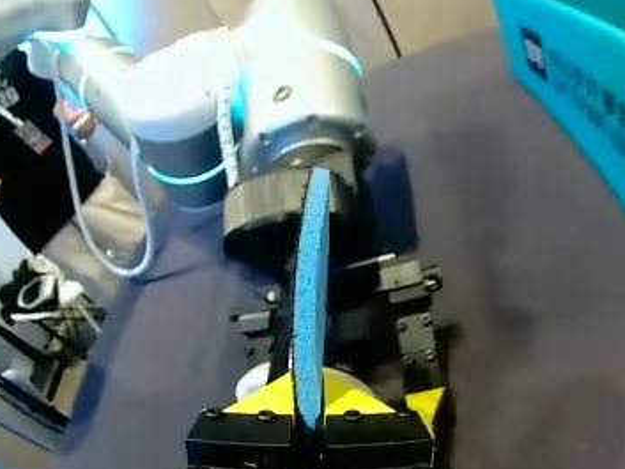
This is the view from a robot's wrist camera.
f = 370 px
### Judging by depth only, is the spot at (80, 289) nearer to the viewer than the spot at (429, 397)?
no

### What depth does the camera see the spot at (528, 108) at?
Looks like 36.5 cm.

### Nearer to camera: the spot at (374, 264), or the spot at (100, 213)?
The spot at (374, 264), by the look of it.

### What distance separates the spot at (374, 264) from the spot at (503, 354)?
approx 11.0 cm

### Which is farther from the spot the photo was taken from, the spot at (503, 354) or the spot at (491, 170)?
The farther one is the spot at (491, 170).

### Between the spot at (100, 213) and the spot at (491, 170), what's the distance?
It's about 115.9 cm.

### Length of the straight line joining the spot at (80, 289) and the spot at (528, 108)?
roughly 184.6 cm

